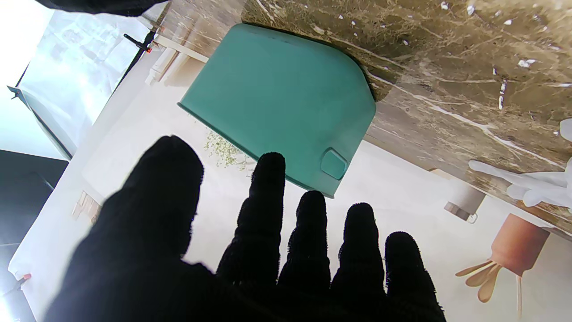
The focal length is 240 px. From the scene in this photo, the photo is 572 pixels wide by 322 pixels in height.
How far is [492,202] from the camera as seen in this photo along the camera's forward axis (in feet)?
1.673

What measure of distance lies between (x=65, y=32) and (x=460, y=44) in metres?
2.671

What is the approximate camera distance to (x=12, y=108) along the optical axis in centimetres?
188.3

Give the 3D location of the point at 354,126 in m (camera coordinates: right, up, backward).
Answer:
(0.081, 0.048, -0.305)

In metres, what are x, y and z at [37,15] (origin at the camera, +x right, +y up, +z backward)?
(-1.871, 1.104, -1.767)

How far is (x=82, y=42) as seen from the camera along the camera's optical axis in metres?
1.724

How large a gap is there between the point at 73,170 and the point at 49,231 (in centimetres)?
24.4

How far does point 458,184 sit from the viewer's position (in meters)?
0.538

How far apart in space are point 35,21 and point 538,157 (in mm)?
2840

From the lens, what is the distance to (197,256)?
28.58 inches

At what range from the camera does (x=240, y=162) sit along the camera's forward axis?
74.4 cm

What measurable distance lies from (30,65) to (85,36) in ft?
2.068

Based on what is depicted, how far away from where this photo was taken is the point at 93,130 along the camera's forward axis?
1019 millimetres

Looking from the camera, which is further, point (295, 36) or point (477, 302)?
point (477, 302)

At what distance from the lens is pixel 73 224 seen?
0.887 meters

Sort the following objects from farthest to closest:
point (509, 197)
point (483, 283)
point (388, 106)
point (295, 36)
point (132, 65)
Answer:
point (132, 65) > point (483, 283) > point (509, 197) > point (388, 106) > point (295, 36)

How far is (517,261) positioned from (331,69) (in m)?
0.535

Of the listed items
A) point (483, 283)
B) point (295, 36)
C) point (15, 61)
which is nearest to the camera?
point (295, 36)

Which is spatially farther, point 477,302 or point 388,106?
point 477,302

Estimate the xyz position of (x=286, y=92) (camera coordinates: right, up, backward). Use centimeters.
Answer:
(-0.3, 7.6, -25.9)

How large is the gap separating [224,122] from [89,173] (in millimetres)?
977

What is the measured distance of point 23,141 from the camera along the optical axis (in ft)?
6.422
